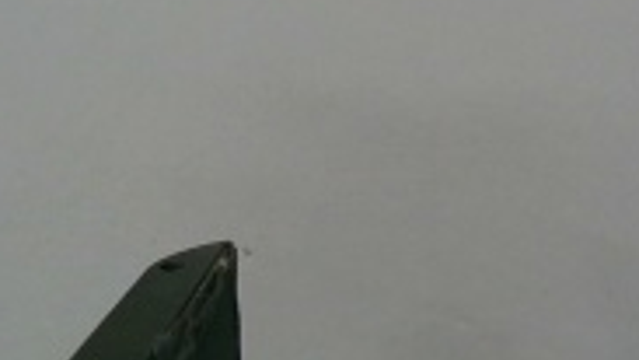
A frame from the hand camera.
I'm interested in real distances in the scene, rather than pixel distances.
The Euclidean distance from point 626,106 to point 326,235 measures 2.8 inches.
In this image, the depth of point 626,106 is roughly 6.2 inches.
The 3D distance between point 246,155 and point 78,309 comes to 1.8 inches.
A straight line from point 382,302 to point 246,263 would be 1.1 inches long.
